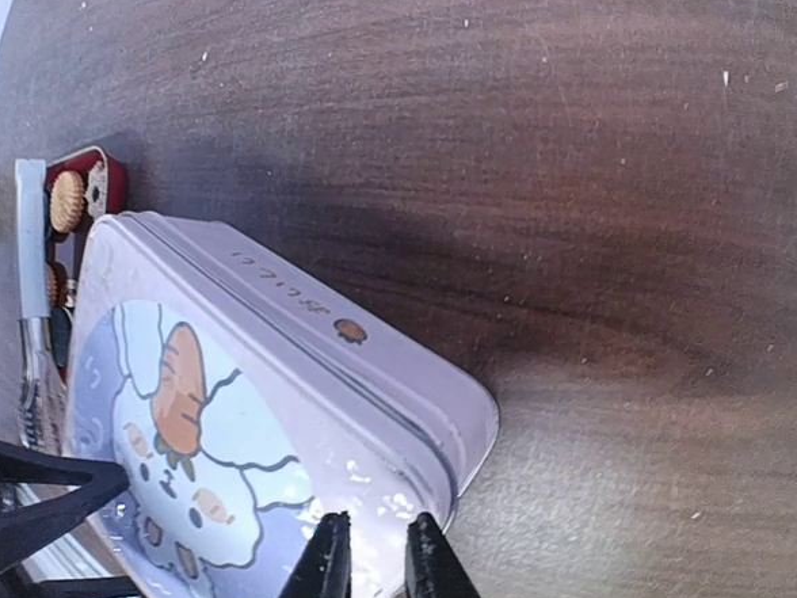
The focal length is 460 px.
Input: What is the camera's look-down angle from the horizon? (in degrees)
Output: 66°
